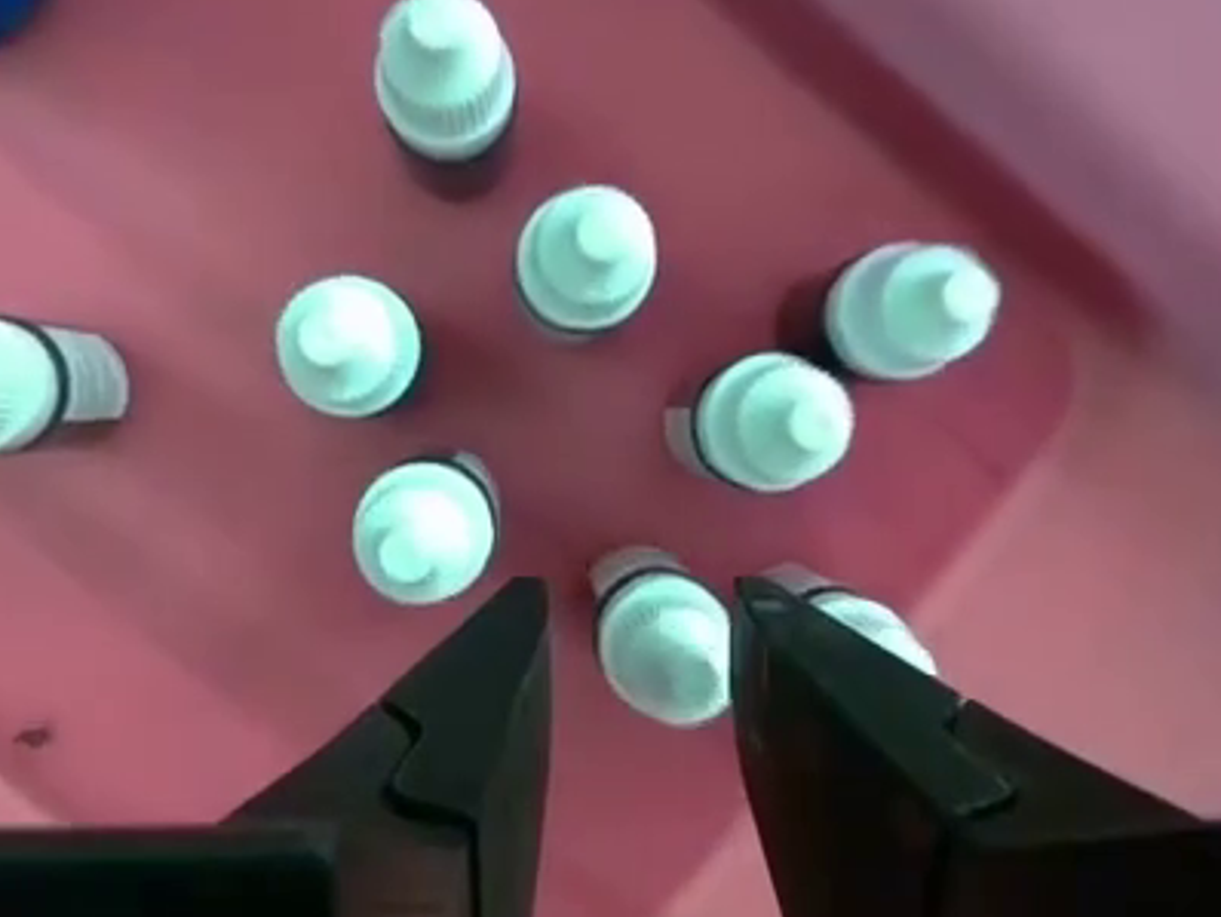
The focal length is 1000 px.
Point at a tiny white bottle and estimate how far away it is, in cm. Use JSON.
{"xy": [587, 253], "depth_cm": 11.2}
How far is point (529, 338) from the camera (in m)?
0.157
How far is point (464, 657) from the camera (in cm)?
8.4
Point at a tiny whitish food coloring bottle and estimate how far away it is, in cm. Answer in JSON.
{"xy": [424, 519], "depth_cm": 11.5}
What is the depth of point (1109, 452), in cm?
16.1
